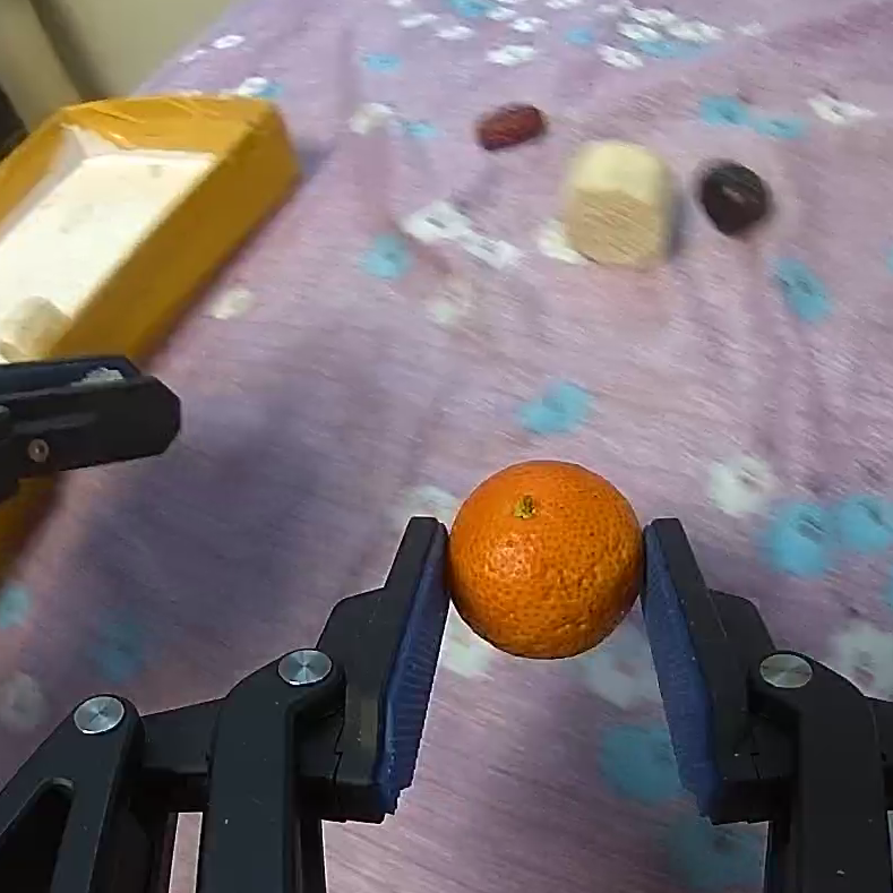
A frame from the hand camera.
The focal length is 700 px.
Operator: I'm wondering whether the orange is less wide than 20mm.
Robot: nope
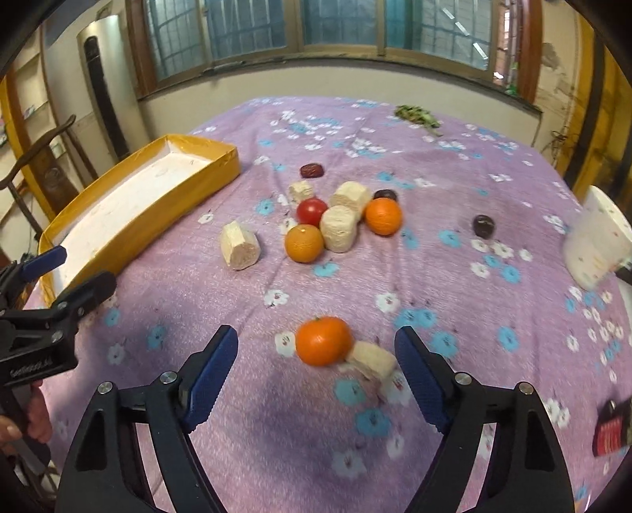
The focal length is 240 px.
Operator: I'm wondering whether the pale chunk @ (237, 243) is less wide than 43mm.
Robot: yep
